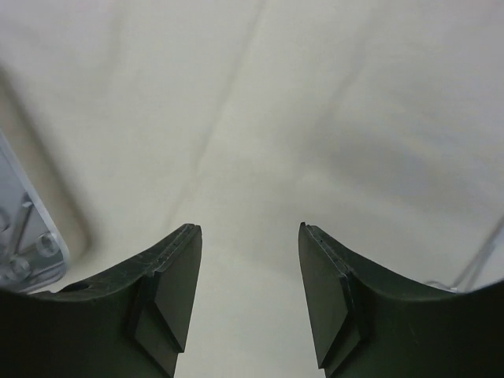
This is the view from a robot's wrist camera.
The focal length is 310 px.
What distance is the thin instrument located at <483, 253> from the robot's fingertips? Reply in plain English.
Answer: The separation between the fingertips and the thin instrument located at <483, 253> measures 243 mm.
